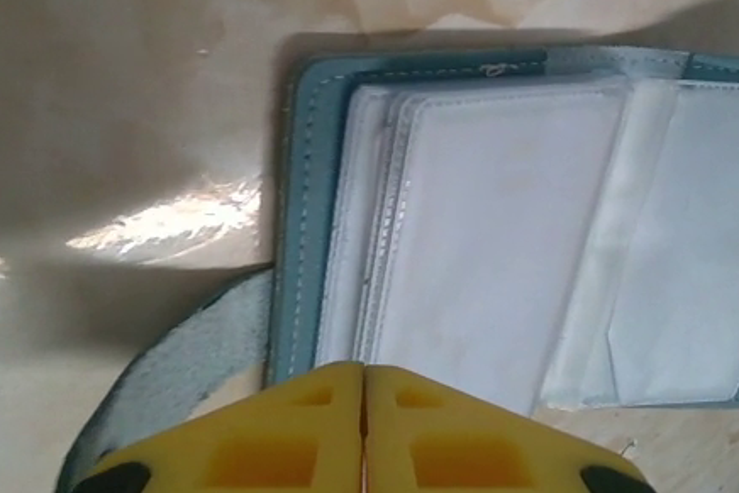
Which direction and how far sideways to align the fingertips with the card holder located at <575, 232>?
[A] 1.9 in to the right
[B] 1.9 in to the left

[A]

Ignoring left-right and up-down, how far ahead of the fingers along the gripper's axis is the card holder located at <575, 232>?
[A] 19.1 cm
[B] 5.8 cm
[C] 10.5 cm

[B]

